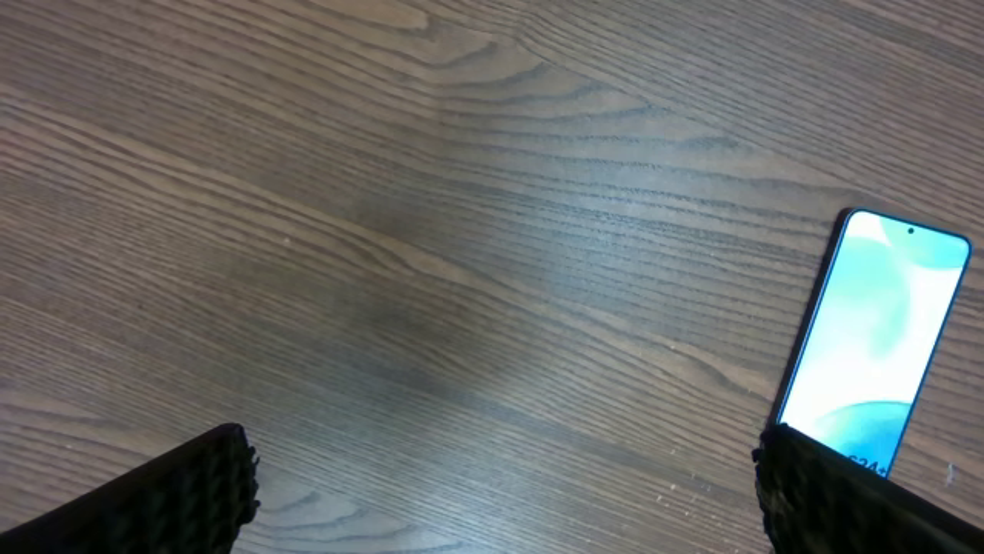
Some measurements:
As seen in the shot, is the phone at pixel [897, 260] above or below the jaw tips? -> Above.
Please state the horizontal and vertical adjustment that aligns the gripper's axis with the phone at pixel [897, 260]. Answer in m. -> 0.231 m right / 0.043 m down.
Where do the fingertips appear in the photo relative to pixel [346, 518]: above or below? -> Above.
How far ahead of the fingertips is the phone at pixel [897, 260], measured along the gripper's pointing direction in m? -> About 0.188 m.
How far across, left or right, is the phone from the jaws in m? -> 0.231 m right.
